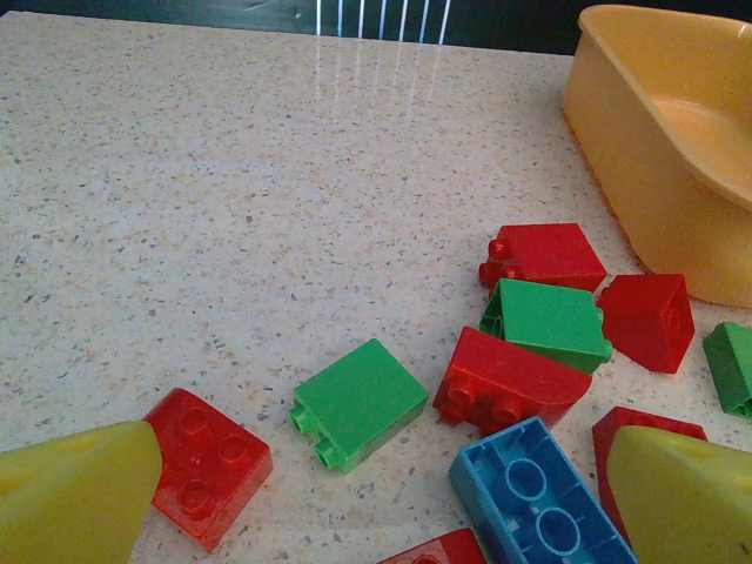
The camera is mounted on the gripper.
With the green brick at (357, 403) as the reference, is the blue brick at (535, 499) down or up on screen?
down

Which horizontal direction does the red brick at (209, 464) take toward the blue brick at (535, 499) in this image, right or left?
right

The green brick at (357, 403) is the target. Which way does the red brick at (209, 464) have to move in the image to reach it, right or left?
right

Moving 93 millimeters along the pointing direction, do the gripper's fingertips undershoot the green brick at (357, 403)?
nope

